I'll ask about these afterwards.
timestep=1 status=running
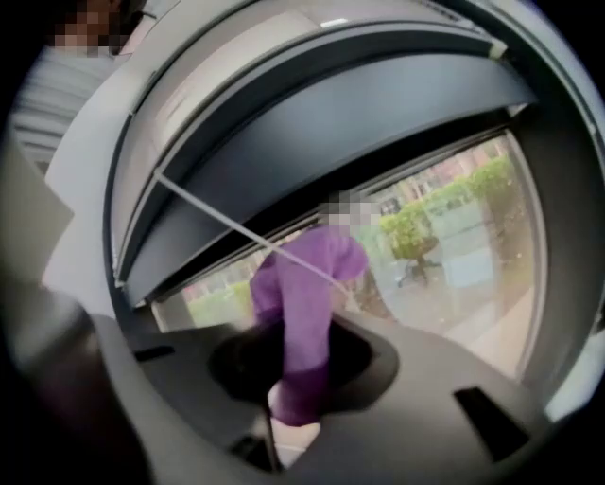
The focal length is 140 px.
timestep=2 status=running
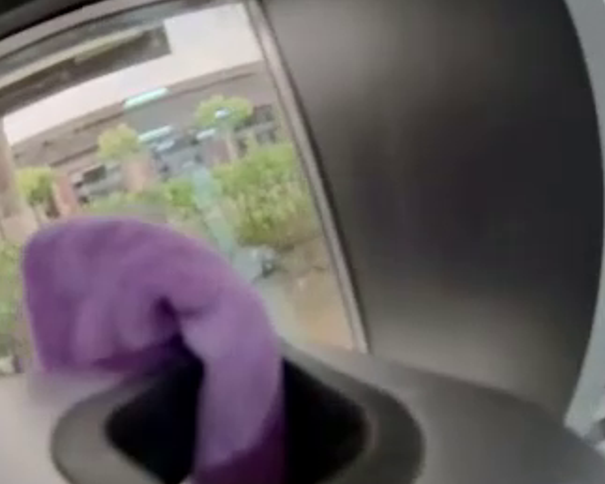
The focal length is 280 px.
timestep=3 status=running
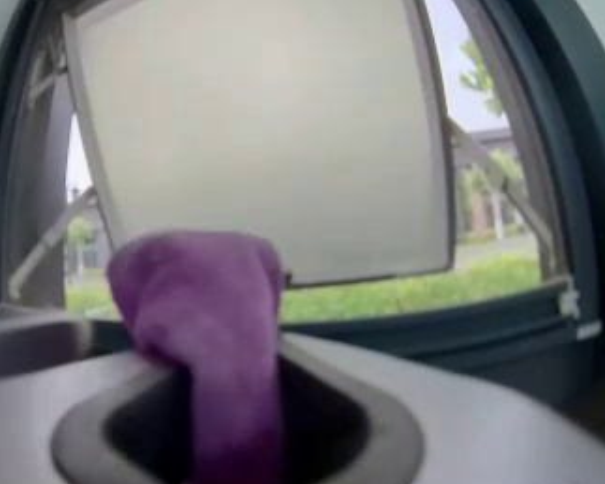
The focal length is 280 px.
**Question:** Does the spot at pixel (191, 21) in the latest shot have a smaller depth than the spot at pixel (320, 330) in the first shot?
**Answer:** No

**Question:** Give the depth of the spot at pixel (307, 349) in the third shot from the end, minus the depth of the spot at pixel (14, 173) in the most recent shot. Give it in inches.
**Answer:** -9.8 inches

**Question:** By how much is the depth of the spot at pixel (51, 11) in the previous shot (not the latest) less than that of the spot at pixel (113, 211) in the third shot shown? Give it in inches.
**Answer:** 19.2 inches

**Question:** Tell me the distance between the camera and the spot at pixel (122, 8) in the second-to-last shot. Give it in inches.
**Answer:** Roughly 3.6 inches

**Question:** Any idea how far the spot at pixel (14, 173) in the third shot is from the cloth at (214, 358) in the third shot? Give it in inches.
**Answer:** Roughly 21.8 inches

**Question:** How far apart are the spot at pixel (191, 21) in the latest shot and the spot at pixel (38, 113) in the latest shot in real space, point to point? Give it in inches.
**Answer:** Roughly 14.7 inches

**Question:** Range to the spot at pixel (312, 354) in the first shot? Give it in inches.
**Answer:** Roughly 3.0 inches

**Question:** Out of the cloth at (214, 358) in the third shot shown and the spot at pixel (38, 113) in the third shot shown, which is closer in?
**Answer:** The cloth at (214, 358) in the third shot shown

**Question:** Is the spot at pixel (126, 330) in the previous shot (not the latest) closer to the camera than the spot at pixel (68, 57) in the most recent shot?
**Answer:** Yes

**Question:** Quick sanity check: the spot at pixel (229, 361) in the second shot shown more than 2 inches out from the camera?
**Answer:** Yes

